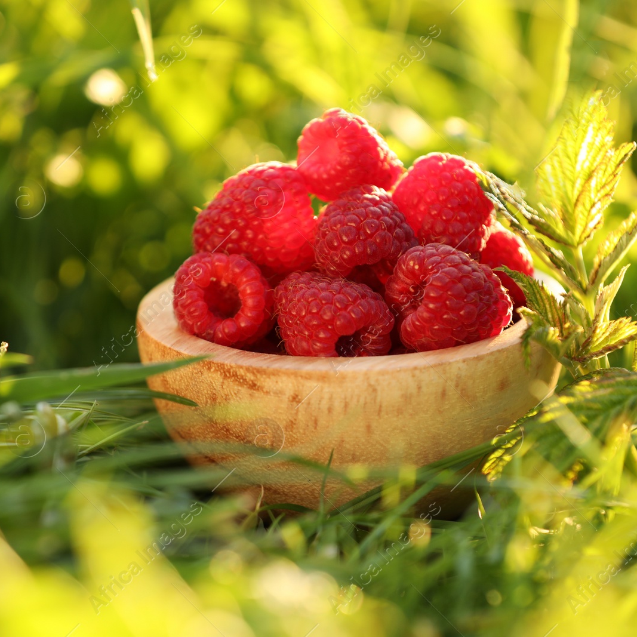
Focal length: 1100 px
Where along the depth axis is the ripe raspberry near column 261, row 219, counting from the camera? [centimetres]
22.0 centimetres
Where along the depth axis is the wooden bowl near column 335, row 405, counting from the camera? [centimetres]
19.3 centimetres
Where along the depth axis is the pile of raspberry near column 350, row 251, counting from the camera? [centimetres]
20.9 centimetres
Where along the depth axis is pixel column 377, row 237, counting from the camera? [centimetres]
21.0 centimetres
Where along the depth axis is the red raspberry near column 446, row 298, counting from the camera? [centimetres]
20.0 centimetres
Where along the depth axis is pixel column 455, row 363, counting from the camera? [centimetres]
19.4 centimetres
